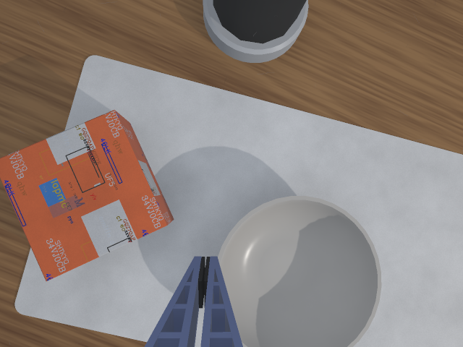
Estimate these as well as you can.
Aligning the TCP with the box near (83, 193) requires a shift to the left.
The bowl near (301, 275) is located 0.14 m from the end effector's fingertips.
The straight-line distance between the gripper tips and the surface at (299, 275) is 0.14 m.
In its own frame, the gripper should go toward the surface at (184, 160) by 0.03 m to the left and 0.02 m up.
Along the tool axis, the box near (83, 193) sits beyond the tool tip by 0.07 m.
